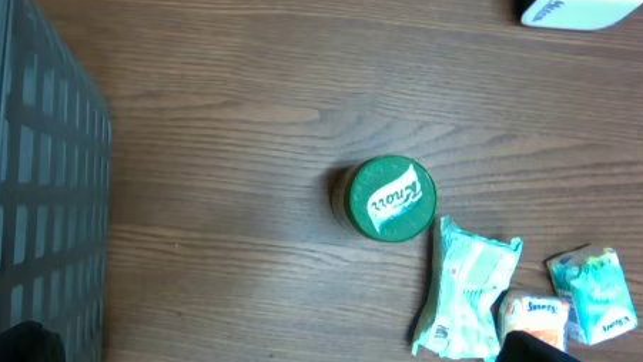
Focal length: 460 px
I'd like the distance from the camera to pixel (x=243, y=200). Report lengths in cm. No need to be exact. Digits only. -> 42
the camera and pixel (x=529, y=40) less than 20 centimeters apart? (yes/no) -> No
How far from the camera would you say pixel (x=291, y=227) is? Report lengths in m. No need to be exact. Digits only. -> 0.42
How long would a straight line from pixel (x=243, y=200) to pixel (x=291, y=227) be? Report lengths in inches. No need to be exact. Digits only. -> 2
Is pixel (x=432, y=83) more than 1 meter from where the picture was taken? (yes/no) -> No
